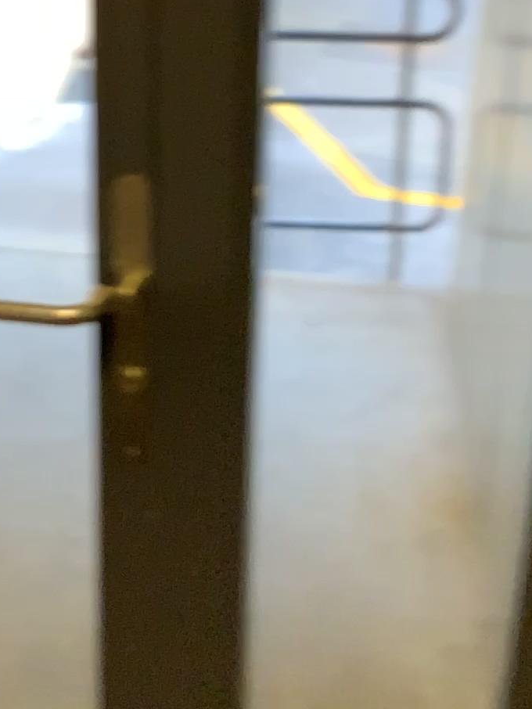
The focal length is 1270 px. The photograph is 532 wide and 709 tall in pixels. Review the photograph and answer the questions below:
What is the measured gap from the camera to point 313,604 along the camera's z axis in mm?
2474

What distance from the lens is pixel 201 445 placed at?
1214 millimetres

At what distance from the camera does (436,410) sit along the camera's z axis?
9.39ft

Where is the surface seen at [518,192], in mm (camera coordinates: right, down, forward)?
(396, -254, 2001)

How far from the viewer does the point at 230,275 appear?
1.14m

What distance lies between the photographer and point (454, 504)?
2.73 m

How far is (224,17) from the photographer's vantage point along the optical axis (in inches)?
39.5

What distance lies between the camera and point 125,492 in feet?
4.03

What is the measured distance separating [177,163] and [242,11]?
0.47 feet

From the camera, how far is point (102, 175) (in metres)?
1.09

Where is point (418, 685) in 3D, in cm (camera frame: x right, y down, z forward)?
(26, 57, 227)

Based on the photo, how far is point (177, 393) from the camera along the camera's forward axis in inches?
46.5

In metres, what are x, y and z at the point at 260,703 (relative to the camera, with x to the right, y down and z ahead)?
(-0.01, 0.59, 2.22)
